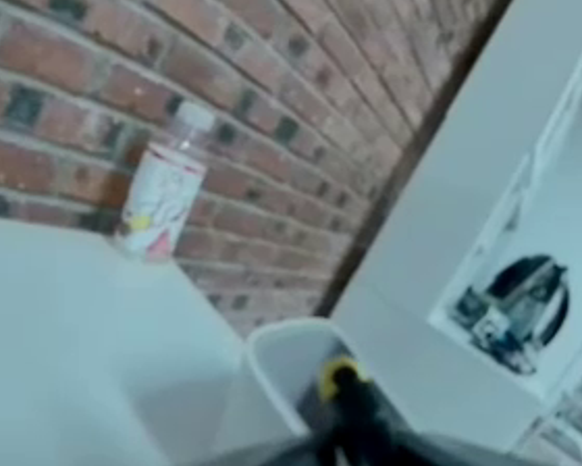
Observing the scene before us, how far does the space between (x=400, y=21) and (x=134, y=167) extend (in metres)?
0.566

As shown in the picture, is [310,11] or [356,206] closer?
[310,11]

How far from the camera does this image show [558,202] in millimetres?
1446

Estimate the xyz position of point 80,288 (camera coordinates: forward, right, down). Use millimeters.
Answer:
(260, -188, 43)

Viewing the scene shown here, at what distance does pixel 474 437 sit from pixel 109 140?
0.897 m

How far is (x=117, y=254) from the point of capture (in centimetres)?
34.7

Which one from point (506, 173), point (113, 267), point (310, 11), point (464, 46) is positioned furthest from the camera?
point (464, 46)

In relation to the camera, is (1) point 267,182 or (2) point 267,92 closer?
(2) point 267,92

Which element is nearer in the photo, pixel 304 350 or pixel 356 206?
pixel 304 350

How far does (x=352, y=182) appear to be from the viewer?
747 mm

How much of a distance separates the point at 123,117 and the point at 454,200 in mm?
693

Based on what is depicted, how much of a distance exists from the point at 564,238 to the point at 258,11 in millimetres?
1924

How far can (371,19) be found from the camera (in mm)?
526

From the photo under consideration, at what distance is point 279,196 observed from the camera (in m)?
0.608

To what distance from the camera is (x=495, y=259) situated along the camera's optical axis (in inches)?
59.91

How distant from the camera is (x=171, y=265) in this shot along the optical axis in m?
0.387

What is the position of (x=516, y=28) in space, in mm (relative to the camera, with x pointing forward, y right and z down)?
(676, 592, -611)

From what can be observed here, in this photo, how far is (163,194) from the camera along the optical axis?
1.116 ft

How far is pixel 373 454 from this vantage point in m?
0.086

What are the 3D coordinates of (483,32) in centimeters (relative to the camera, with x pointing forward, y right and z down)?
(79.2, 55.6, -65.3)

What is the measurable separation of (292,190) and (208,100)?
247mm

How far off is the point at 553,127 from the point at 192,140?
0.987 meters

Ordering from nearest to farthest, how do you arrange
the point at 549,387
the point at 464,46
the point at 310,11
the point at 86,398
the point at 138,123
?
the point at 86,398 < the point at 138,123 < the point at 310,11 < the point at 464,46 < the point at 549,387
